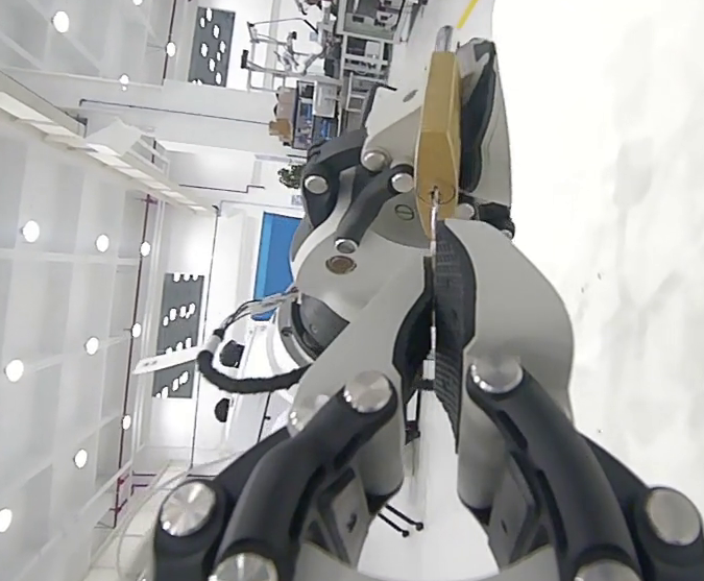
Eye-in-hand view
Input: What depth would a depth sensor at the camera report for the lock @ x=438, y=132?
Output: Estimated at 163 millimeters.
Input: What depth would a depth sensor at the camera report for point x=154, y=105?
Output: Estimated at 5556 millimeters.
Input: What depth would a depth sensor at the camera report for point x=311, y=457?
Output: Estimated at 89 millimeters.
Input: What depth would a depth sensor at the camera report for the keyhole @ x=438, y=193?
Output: Estimated at 171 millimeters.
